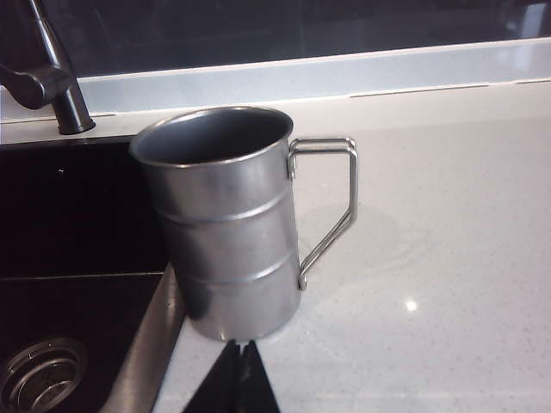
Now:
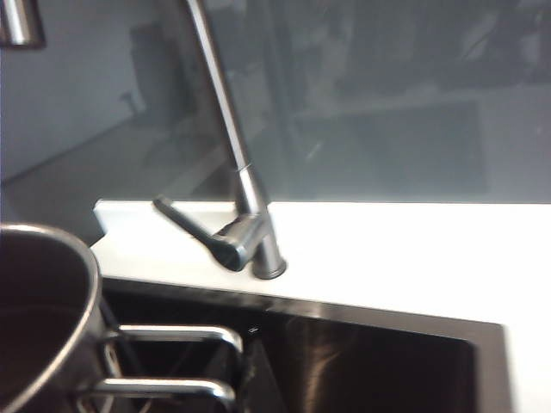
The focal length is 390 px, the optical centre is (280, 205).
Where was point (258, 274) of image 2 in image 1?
[66, 131]
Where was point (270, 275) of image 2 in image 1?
[76, 130]
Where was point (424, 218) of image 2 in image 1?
[203, 78]
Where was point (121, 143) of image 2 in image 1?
out of view
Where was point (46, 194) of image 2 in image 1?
out of view
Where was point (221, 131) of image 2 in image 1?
out of view
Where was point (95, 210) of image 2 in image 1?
out of view
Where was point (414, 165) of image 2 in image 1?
[193, 35]
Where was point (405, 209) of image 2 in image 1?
[190, 73]
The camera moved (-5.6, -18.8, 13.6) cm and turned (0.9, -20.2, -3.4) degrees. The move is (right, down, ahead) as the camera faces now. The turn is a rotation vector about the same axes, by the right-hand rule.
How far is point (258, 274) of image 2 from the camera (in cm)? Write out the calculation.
Same point in image 1: (66, 131)
Lens distortion: small
Corrected for the turn = (66, 131) rotated by (-0.9, 20.2, 3.4) degrees = (225, 138)
Disparity in y = 138 - 274 = -136 px
Pixels from centre = 138 - 205 = -67 px
Depth = (focal length * move down - pixels from centre * move ahead) / disparity = (390 * (-18.8) - (-67) * 13.6) / (-136) = (-7332 - (-911.2)) / (-136) = -6420.8 / (-136) = 47.2 cm
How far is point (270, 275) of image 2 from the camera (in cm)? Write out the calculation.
Same point in image 1: (76, 130)
Lens distortion: small
Corrected for the turn = (76, 130) rotated by (-0.9, 20.2, 3.4) degrees = (233, 137)
Disparity in y = 137 - 275 = -138 px
Pixels from centre = 137 - 205 = -68 px
Depth = (focal length * move down - pixels from centre * move ahead) / disparity = (390 * (-18.8) - (-68) * 13.6) / (-138) = (-7332 - (-924.8)) / (-138) = -6407.2 / (-138) = 46.4 cm
